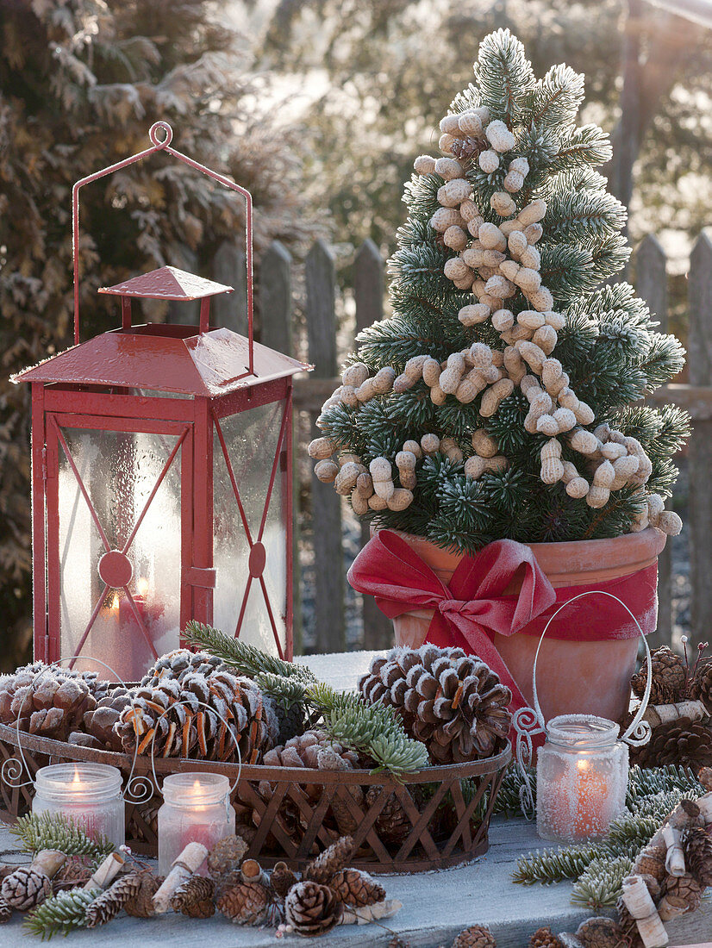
To pick up the red metal lantern at 161,475, how wide is it across?
A) 0.5 meters
B) 0.7 meters
C) 0.3 meters
D) 0.2 meters
D) 0.2 meters
what depth is the peanut garland at
A) 1.3 meters
B) 0.8 meters
C) 2.2 meters
A) 1.3 meters
Bigger object, the large pine cone at 192,712 or the red metal lantern at 161,475? answer pls
A) the large pine cone
B) the red metal lantern
B) the red metal lantern
